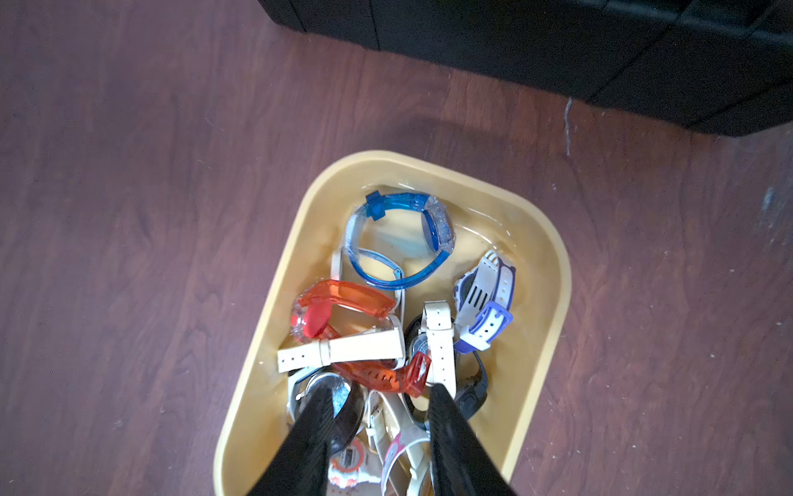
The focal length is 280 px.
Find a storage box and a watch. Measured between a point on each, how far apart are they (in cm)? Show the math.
Storage box: at (497, 221), depth ≈ 19.6 cm
Watch: at (419, 202), depth ≈ 20.6 cm
Gap in the image plane ≈ 5.5 cm
Depth gap = 20.6 - 19.6 = 1.0 cm
Total distance = √(gap in the image plane² + depth gap²) = √(5.5² + 1.0²) = 5.6 cm
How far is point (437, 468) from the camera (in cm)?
8.5
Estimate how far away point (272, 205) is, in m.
0.246
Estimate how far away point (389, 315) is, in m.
0.198
